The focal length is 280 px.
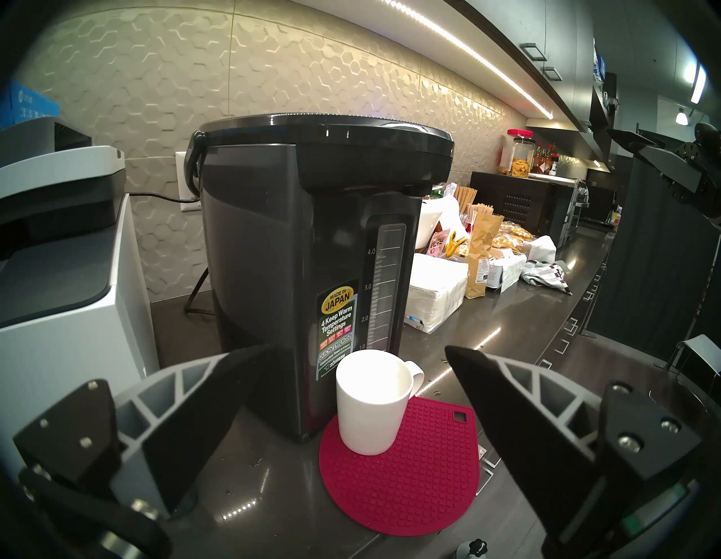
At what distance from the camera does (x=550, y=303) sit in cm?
69.4

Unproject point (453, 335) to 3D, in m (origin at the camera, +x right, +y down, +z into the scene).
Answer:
(0.189, 0.113, 0.532)

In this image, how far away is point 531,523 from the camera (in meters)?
0.216

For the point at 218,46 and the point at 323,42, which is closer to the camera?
the point at 218,46

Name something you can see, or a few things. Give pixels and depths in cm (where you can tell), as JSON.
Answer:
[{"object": "white cup", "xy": [371, 406], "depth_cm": 24.8}, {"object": "dark water dispenser", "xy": [312, 254]}]

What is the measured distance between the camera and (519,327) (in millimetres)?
570

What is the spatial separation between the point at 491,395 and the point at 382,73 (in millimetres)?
904

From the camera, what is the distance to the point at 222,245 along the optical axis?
0.832ft

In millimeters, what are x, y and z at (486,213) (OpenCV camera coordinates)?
(296, -149, 615)

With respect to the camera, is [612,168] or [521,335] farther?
[612,168]

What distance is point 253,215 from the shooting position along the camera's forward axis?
0.706ft

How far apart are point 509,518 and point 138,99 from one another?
2.695 ft

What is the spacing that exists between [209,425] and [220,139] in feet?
0.738

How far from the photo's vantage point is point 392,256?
29.4 cm

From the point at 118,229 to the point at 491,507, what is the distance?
0.456 meters

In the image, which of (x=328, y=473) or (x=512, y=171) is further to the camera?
(x=512, y=171)

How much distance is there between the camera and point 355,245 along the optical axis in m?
0.249

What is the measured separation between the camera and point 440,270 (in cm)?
58.6
